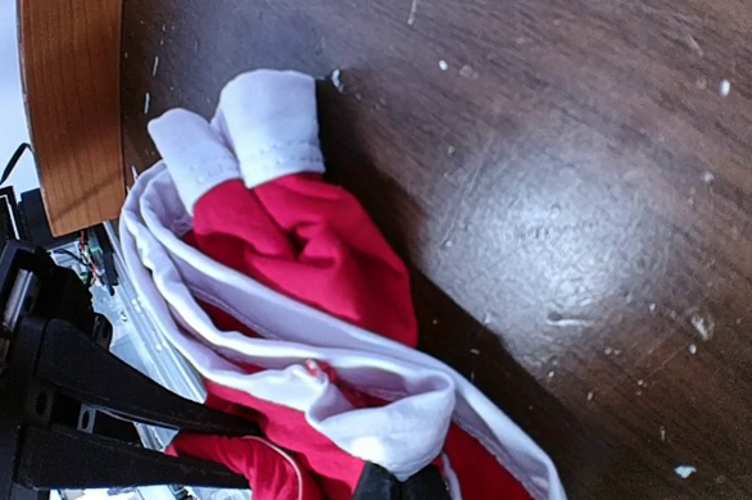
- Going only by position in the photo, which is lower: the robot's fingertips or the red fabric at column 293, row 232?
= the robot's fingertips
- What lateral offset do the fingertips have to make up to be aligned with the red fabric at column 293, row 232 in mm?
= left 20
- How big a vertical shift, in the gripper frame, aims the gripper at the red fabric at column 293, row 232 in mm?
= up 52
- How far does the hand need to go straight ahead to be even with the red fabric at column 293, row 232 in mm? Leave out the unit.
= 8
